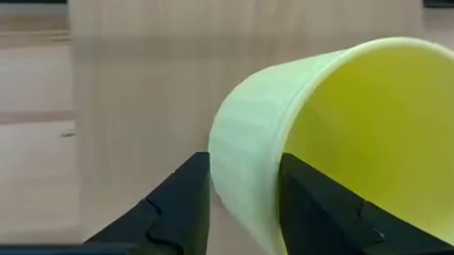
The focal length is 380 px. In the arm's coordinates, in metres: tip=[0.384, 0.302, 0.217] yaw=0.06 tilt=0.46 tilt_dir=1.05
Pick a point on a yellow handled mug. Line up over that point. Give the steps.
Yellow handled mug: at (380, 109)
Spot straight below the gripper: (249, 171)
Error right in the image ≈ 0.064 m
Error up in the image ≈ 0.019 m
Image right, in the arm's axes = (cos(yaw), sin(yaw)) = (cos(0.06), sin(0.06)) = (0.998, 0.060)
Image up, in the arm's axes = (-sin(yaw), cos(yaw)) = (-0.060, 0.998)
Move = error right × image right + error up × image up = 0.064 × (0.998, 0.060) + 0.019 × (-0.060, 0.998) = (0.063, 0.023) m
Target = tip + move = (0.384, 0.302) + (0.063, 0.023) = (0.447, 0.325) m
Length of the move = √(0.063² + 0.023²) = 0.067 m
Lined up before moving (within 0.02 m)? 0.067 ≥ 0.02, so no
